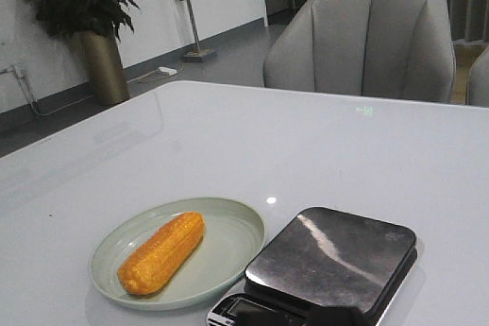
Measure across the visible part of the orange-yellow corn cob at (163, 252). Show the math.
Real span ≈ 4.3 cm
Edge pixels: (150, 239), (178, 267)
Apparent span = √((178 - 150)² + (267 - 239)²) = 40 px
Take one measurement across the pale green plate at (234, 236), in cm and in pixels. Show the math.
Real span ≈ 19.1 cm
Edge pixels: (93, 280), (265, 228)
Apparent span = √((265 - 93)² + (280 - 228)²) = 180 px
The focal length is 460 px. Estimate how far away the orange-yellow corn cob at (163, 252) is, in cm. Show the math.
Distance = focal length · real span / apparent span = 460 · 4.3 / 40 = 49.5 cm
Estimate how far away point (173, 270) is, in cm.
50.1
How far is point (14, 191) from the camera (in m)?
0.748
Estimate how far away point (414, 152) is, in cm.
70.7
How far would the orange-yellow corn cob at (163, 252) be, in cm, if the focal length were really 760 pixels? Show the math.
Distance = focal length · real span / apparent span = 760 · 4.3 / 40 = 81.7 cm
